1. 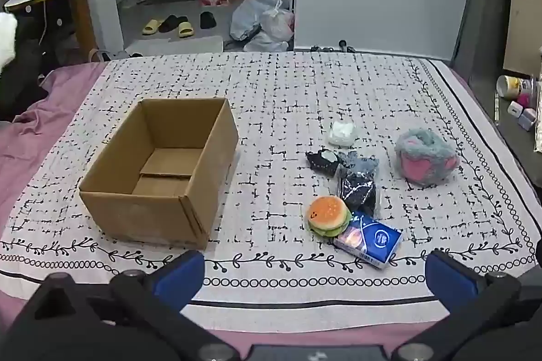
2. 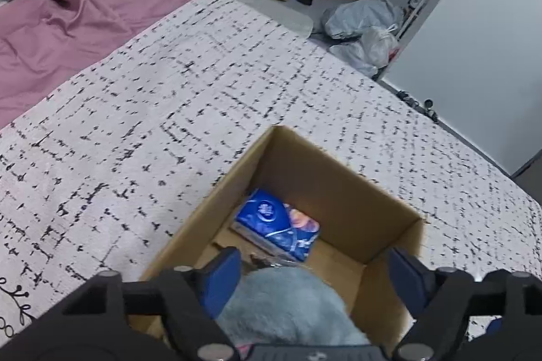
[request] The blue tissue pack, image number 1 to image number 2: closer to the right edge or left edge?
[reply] Left edge.
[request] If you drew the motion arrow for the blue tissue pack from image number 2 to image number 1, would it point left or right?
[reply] Right.
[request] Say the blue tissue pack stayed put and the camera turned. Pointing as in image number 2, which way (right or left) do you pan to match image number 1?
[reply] Left.
